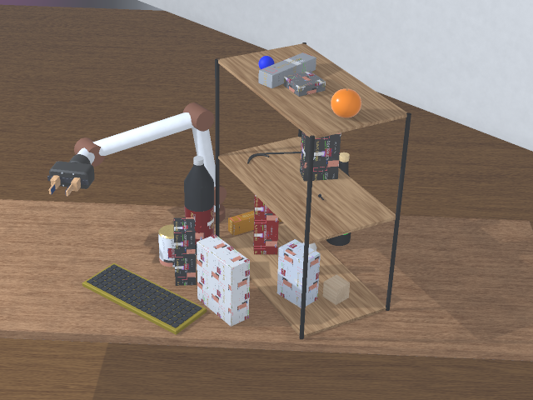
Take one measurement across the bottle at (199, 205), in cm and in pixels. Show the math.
Actual size ≈ 8.4 cm
Endpoints: (185, 205), (213, 205)
Apparent size = 213 - 185 = 28 px
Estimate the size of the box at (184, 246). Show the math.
Actual size ≈ 20.0 cm
Endpoints: (184, 217), (184, 285)
Apparent size = 285 - 217 = 68 px
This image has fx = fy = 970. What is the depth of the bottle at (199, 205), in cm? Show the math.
Depth = focal length * actual size / apparent size = 970 * 8.4 / 28 = 291.0 cm
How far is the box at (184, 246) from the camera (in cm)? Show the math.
Depth = focal length * actual size / apparent size = 970 * 20.0 / 68 = 285.3 cm
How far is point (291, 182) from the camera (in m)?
2.73
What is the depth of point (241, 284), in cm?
262.3
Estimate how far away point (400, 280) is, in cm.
287.4
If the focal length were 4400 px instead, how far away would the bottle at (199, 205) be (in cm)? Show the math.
Depth = focal length * actual size / apparent size = 4400 * 8.4 / 28 = 1320.0 cm
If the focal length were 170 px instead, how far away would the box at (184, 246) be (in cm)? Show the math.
Depth = focal length * actual size / apparent size = 170 * 20.0 / 68 = 50.0 cm
